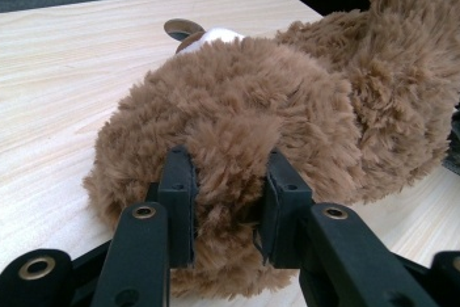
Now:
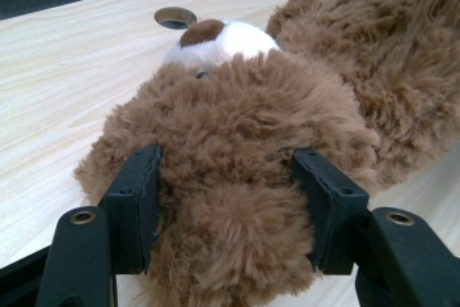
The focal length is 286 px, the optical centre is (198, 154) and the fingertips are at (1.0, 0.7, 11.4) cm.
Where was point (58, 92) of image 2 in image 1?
[64, 95]
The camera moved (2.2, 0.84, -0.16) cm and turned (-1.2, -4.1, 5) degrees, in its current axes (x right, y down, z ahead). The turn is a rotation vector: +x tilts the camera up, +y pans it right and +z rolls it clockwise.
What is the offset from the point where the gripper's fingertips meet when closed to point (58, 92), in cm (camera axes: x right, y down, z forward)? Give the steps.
In image 1: (64, 95)
Lens distortion: small
Corrected for the turn = (64, 95) rotated by (1.2, 4.1, -5) degrees = (83, 101)
Shift in x = 83 - 58 = 25 px
Pixels from centre = 83 - 198 = -115 px
Depth = (focal length * move right - pixels from centre * move ahead) / shift = (286 * 2.2 - (-115) * (-0.16)) / 25 = (629.2 - 18.4) / 25 = 610.8 / 25 = 24.4 cm
Right of the camera = (x - centre x) * depth / focal length = (58 - 198) * 24.4 / 286 = -11.9 cm
Down from the camera = (y - centre y) * depth / focal length = (92 - 154) * 24.4 / 286 = -5.3 cm
From the fingertips = (right, down, depth) - fingertips = (-11.9, -5.3, 24.4) - (1.0, 0.7, 11.4) = (-12.9, -6.0, 13.0) cm
Between the fingers? no
